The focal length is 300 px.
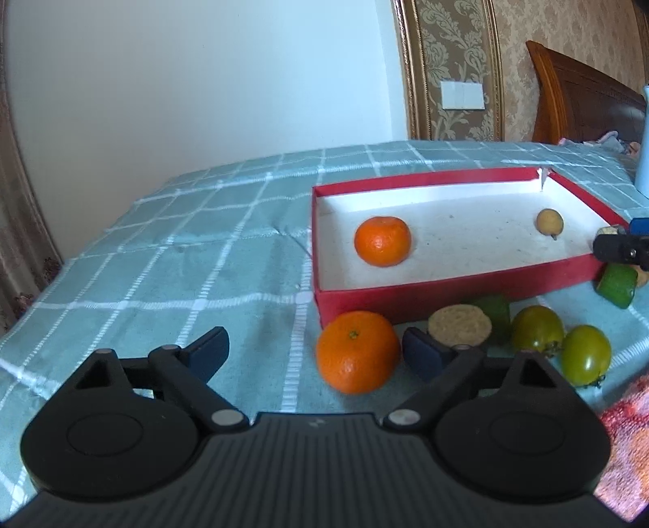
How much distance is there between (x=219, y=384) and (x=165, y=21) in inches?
36.19

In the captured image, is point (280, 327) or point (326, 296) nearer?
point (326, 296)

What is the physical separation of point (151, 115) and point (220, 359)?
84.4 centimetres

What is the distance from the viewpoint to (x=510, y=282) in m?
0.167

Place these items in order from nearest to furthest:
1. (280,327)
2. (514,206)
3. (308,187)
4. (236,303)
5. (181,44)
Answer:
(280,327) → (236,303) → (514,206) → (308,187) → (181,44)

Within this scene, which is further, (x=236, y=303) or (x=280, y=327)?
(x=236, y=303)

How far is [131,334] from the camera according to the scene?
8.24 inches

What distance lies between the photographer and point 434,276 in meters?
0.219

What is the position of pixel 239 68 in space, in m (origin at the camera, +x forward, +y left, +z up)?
(0.701, 0.211, 0.519)

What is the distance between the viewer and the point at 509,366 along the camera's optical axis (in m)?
0.079

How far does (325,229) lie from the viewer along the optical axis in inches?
12.04

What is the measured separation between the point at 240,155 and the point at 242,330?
729 millimetres

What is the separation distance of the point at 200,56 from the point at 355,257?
768 mm

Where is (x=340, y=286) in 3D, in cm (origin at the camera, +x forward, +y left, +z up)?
(22.5, -1.8, -2.2)

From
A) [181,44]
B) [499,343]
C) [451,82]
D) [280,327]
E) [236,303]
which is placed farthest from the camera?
[451,82]

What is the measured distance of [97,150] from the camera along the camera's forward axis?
69.6cm

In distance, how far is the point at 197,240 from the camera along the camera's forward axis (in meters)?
0.337

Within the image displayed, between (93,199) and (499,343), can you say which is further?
(93,199)

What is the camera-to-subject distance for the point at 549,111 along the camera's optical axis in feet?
2.611

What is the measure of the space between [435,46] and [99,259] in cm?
96.2

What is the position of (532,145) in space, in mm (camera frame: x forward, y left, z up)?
(547, -513, 264)

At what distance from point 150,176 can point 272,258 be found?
722mm

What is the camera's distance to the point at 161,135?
73.8cm
